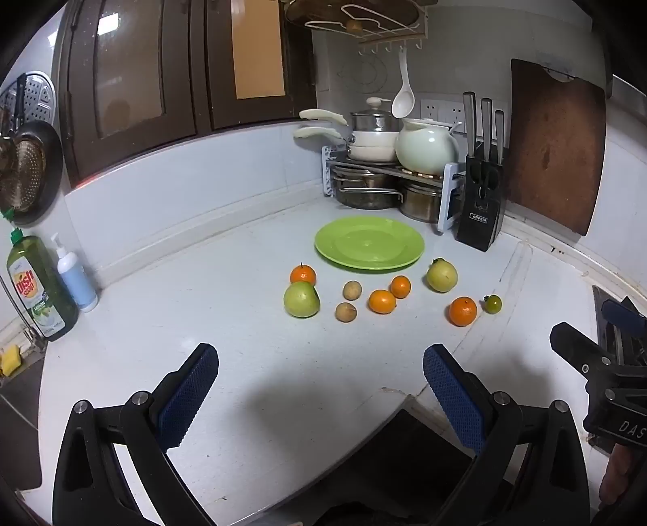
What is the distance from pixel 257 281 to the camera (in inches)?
16.59

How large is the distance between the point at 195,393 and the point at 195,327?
29.1cm

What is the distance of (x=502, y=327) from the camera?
290 mm

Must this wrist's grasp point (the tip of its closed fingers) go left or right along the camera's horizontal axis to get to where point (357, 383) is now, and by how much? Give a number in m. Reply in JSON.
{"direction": "right", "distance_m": 0.041}

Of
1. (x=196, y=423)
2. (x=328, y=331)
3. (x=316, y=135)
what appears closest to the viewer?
(x=196, y=423)

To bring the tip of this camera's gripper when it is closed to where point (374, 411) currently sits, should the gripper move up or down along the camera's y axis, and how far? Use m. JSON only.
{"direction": "down", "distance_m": 0.106}

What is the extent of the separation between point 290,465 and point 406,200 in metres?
0.614

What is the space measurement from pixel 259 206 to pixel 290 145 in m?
0.200

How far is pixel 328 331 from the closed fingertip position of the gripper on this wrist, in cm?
19.5

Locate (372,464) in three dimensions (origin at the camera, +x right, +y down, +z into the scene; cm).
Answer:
(5.2, 19.1, 19.1)

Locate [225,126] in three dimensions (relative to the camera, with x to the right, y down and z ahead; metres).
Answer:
(-0.257, -0.400, 0.550)

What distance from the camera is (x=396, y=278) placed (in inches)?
14.34

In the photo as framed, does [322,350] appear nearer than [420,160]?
Yes

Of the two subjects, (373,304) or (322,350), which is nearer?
(322,350)

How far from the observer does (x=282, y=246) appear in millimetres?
521

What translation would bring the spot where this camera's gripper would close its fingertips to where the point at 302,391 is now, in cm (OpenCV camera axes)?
(-2.0, 9.3, 11.9)

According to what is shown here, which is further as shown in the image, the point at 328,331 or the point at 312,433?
the point at 328,331

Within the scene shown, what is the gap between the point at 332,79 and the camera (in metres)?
0.595

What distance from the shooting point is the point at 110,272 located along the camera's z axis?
0.436 metres

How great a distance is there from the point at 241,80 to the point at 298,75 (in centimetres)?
19.1

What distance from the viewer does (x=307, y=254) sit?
19.17 inches

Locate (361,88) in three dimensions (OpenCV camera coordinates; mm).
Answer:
(126, -566, 599)

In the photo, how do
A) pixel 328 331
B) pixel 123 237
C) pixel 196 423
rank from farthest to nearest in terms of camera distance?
pixel 123 237 > pixel 328 331 > pixel 196 423

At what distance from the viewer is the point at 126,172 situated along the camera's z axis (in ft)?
1.283

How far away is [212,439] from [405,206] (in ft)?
2.091

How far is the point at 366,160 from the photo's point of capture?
2.005ft

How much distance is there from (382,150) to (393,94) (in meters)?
0.208
